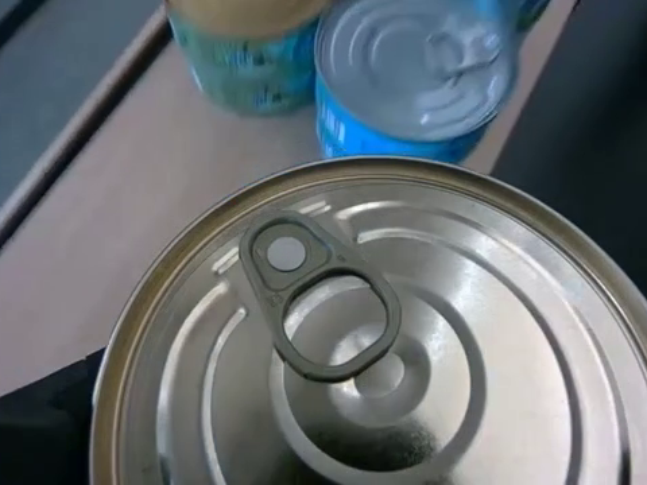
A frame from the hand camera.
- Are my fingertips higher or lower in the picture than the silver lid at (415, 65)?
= lower
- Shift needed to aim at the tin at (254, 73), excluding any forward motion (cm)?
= 4.5 to the left / 6.2 up
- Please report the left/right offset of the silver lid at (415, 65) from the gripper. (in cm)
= 2.6 to the right
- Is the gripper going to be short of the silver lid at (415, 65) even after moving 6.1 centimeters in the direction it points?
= yes
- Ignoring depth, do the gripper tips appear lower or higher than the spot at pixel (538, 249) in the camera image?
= lower
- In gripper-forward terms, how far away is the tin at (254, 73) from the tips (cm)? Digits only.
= 12.0
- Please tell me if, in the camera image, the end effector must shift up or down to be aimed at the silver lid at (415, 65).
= up
